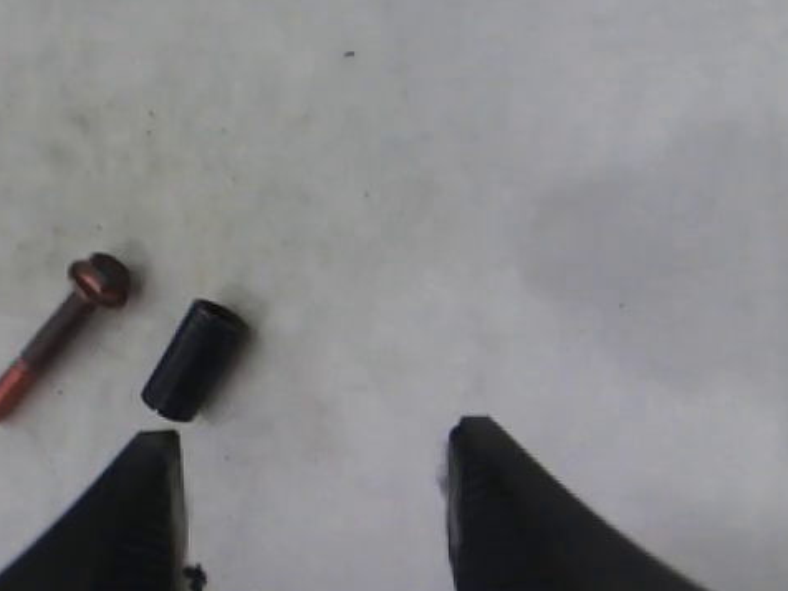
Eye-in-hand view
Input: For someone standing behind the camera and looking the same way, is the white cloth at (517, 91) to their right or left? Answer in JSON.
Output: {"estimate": "right"}
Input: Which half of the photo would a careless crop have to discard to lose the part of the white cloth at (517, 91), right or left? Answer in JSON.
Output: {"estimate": "right"}
